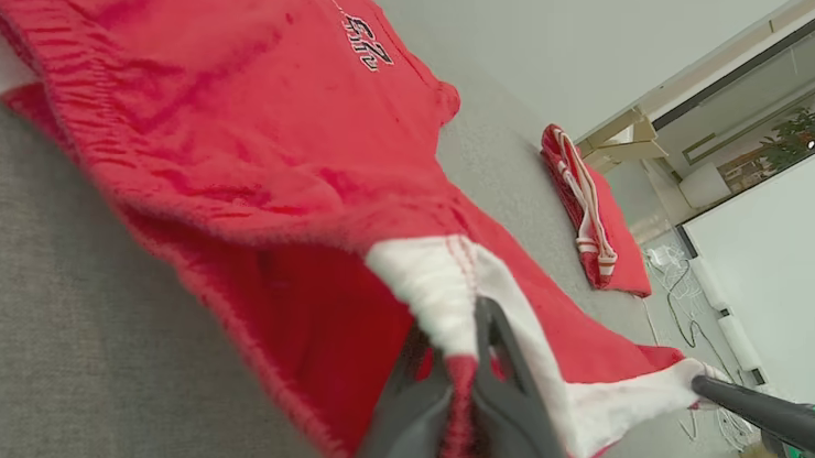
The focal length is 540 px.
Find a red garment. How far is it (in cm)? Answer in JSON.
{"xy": [611, 258], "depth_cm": 50.0}
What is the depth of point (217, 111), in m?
0.179
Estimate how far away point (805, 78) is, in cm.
391.2
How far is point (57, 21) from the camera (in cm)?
15.1
